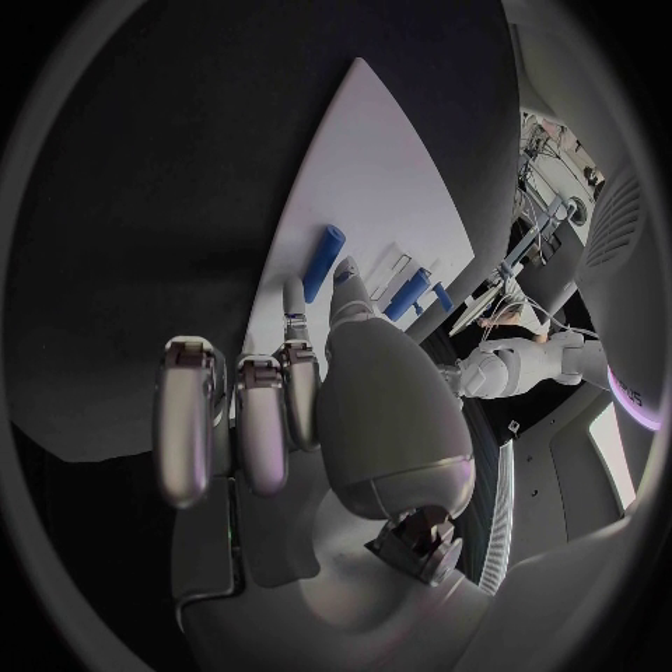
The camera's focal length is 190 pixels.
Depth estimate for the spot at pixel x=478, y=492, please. about 128.5 cm
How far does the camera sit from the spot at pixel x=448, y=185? about 13.8 cm
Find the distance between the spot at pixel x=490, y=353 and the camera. about 35.0 cm
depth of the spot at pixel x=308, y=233 about 11.5 cm
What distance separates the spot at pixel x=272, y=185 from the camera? about 8.5 cm
